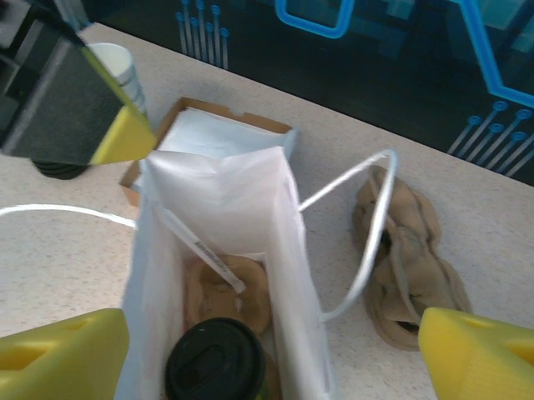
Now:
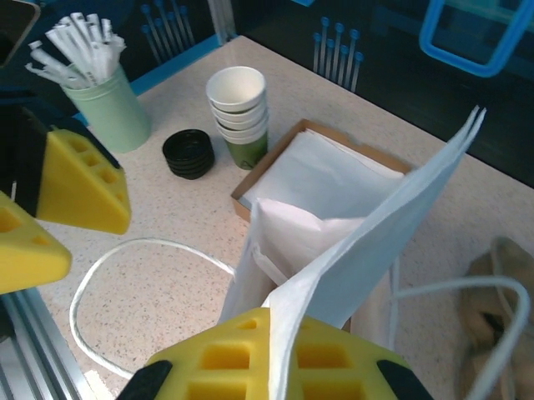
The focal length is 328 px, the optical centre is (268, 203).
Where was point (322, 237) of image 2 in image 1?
[219, 180]
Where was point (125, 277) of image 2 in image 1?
[6, 303]
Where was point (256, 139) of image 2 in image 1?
hidden
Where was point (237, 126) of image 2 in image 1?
hidden
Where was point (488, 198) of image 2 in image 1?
[360, 145]
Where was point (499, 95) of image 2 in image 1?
[350, 53]
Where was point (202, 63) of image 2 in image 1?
hidden
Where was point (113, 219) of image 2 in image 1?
moved
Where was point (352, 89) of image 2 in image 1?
[225, 66]
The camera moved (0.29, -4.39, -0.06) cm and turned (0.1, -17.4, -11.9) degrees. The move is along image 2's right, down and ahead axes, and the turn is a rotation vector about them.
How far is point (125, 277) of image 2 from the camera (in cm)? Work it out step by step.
Same point in image 1: (6, 303)
Lens distortion: small
Corrected for the turn = (6, 303) rotated by (-0.1, 17.4, 11.9) degrees = (129, 249)
Disparity in y = 249 - 277 = -28 px
Pixels from centre = 249 - 203 = 46 px
Depth = (focal length · move down - pixels from centre · move ahead) / disparity = (328 · (-4.39) - 46 · (-0.06)) / (-28) = (-1439.92 - (-2.76)) / (-28) = -1437.16 / (-28) = 51.3 cm
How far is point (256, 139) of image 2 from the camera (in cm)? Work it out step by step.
Same point in image 1: hidden, so can't triangulate
Depth by eye ≈ 53.4 cm
